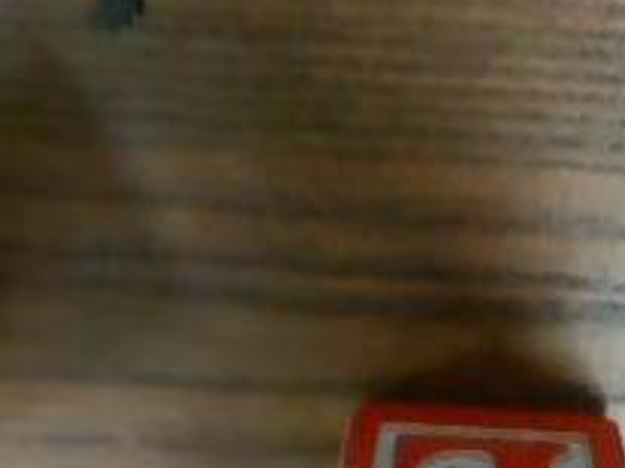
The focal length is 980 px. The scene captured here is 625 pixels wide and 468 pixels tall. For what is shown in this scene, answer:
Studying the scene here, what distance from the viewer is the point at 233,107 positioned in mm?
97

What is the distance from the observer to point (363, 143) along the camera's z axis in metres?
0.096

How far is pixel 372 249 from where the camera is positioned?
0.101 m

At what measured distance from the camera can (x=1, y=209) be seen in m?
0.104

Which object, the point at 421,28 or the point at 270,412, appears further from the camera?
the point at 270,412

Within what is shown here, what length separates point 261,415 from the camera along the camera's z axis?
0.112 m

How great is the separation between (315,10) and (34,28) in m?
0.026

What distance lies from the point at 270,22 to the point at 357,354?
3.7 centimetres

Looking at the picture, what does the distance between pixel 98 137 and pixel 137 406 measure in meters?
0.032

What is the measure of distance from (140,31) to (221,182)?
0.053 feet

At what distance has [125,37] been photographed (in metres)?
0.095

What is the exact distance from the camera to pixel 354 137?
0.096 meters

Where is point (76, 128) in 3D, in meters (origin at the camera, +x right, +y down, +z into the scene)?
(-0.022, -0.010, 0.099)

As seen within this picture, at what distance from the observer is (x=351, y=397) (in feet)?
0.360

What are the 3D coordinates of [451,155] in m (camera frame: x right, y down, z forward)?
(0.014, -0.008, 0.096)

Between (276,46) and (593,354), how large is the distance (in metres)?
0.047

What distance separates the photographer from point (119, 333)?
0.358ft

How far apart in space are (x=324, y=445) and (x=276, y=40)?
0.153 feet

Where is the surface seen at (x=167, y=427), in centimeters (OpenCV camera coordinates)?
(-1.6, 2.2, 11.4)
